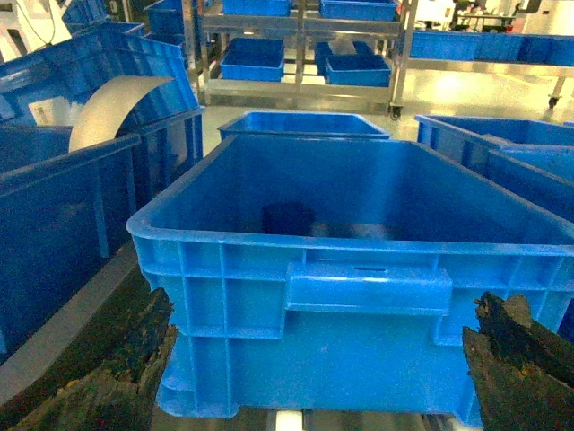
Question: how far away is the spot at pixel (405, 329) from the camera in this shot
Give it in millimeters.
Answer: Somewhere near 254mm.

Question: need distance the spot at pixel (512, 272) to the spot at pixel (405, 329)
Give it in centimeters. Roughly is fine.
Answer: Roughly 8cm in a straight line.

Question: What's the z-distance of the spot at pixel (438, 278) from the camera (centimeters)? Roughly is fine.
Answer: It's roughly 22cm from the lens.

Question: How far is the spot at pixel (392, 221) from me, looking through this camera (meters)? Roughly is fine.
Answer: Looks like 0.65m.

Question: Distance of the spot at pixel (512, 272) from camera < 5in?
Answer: no

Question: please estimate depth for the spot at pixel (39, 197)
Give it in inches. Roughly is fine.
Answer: Approximately 14in.

